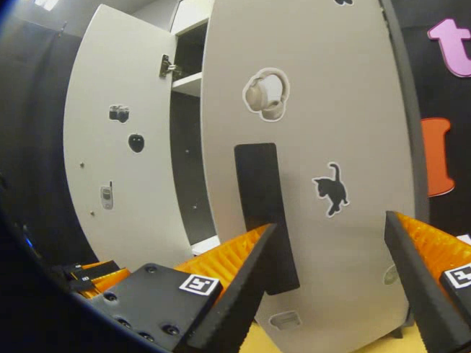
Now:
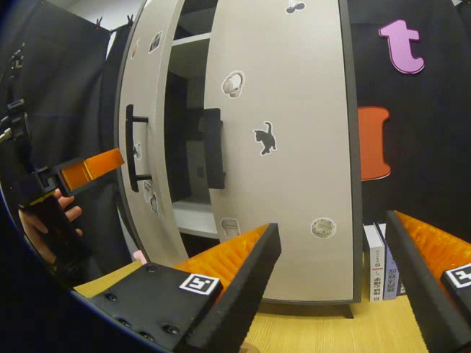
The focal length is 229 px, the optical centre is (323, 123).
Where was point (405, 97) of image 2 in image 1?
[465, 104]
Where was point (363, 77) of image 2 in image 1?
[421, 85]
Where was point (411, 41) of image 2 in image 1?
[463, 41]
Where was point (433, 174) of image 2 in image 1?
out of view
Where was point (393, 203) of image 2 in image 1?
[458, 221]
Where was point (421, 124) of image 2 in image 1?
out of view
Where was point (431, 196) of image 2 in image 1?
out of view
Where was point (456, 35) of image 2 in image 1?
out of view
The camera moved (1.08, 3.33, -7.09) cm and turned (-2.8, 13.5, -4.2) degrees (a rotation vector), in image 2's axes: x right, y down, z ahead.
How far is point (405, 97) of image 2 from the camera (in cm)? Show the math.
In image 1: (465, 104)
Lens distortion: too large to triangulate
Depth by eye ≈ 85.7 cm
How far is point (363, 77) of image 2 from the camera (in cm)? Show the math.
In image 1: (421, 85)
Lens distortion: too large to triangulate
Depth by eye ≈ 85.8 cm
